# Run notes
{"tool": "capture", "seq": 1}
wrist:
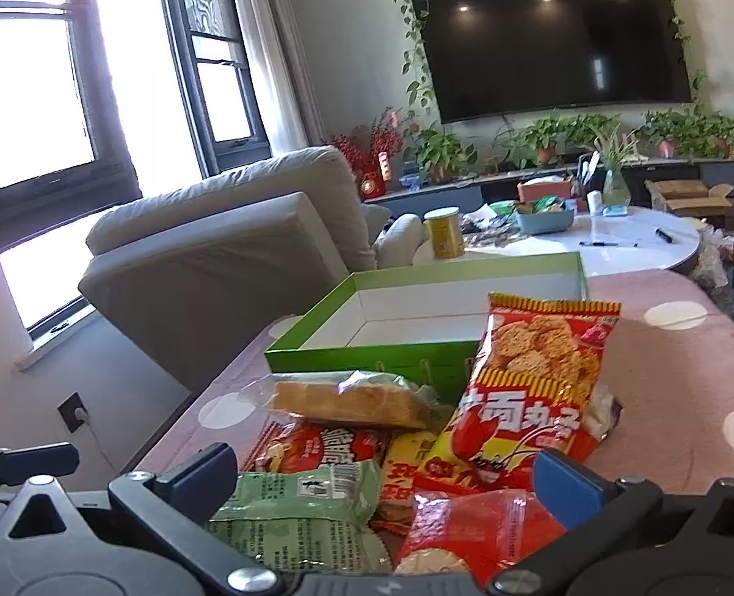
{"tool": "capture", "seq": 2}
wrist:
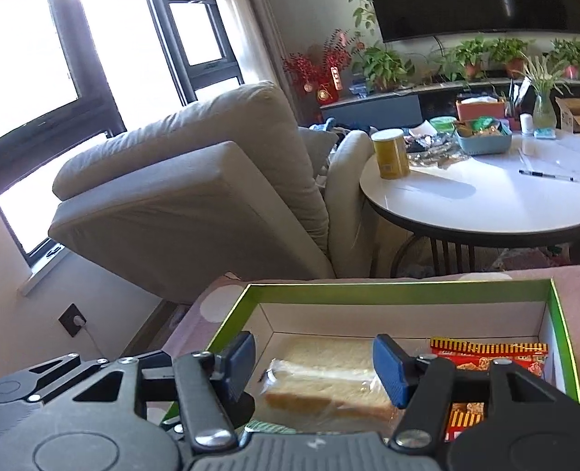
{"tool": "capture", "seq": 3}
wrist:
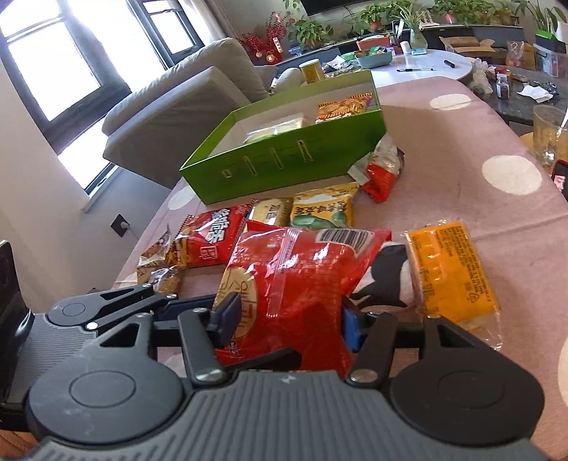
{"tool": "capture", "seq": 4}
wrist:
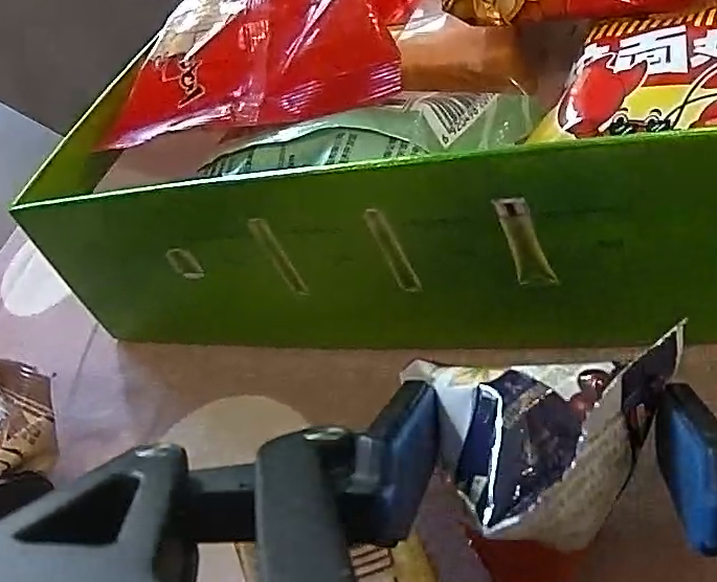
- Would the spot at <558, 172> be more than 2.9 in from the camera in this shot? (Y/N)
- Y
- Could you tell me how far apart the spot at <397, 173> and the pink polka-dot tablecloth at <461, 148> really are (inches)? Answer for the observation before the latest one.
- About 3.8 in apart.
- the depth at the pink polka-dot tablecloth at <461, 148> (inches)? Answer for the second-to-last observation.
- Around 9.3 in.
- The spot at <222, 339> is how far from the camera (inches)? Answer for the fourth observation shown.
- Roughly 10.3 in from the viewpoint.
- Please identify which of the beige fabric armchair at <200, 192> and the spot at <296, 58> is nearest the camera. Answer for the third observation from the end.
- The nearer one is the beige fabric armchair at <200, 192>.
